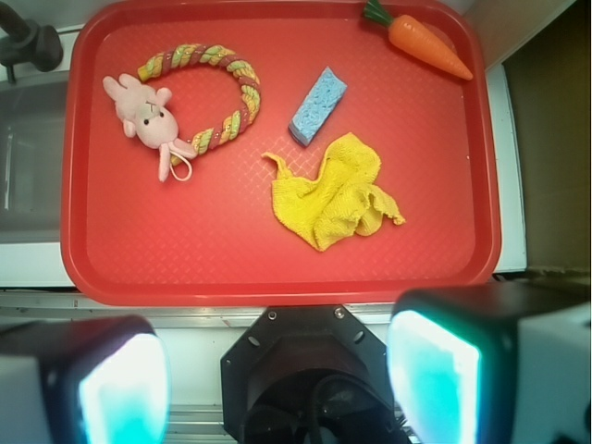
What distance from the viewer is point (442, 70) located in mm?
296

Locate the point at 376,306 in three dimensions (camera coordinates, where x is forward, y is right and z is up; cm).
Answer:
(27.8, 8.7, -7.4)

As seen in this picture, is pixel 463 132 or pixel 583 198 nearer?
pixel 583 198

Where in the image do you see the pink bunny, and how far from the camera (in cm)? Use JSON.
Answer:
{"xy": [149, 119], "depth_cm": 24.5}

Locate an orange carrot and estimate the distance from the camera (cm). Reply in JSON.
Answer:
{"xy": [421, 39], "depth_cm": 27.9}

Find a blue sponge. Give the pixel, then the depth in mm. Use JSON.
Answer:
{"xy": [319, 104], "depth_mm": 270}

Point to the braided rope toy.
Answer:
(245, 70)

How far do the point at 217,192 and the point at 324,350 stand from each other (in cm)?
16.3

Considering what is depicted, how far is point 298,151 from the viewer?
0.286 metres

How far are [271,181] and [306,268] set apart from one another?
3.36 inches

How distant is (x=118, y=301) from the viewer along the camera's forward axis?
0.266 metres

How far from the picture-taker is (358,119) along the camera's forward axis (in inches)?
11.45

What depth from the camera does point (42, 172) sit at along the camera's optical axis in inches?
11.69

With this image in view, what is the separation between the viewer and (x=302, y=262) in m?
0.280

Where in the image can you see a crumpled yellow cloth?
[335,194]

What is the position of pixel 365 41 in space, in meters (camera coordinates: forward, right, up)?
(0.297, 0.085, 0.186)

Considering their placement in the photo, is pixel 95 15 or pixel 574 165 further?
pixel 95 15

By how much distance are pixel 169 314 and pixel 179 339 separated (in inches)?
0.94

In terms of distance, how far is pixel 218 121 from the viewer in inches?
11.26

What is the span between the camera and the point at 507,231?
29.2 centimetres

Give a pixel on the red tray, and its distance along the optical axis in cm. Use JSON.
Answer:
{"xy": [278, 268], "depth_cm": 27.9}

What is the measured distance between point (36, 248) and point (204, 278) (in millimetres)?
171
